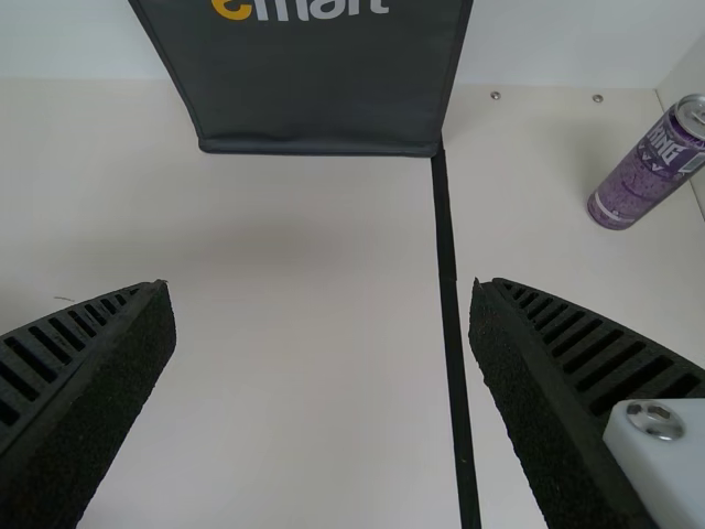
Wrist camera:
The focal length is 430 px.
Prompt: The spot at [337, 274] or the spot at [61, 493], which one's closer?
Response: The spot at [61, 493]

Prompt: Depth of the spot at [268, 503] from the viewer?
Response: 14.9 inches

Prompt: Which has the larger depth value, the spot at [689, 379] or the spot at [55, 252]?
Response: The spot at [55, 252]

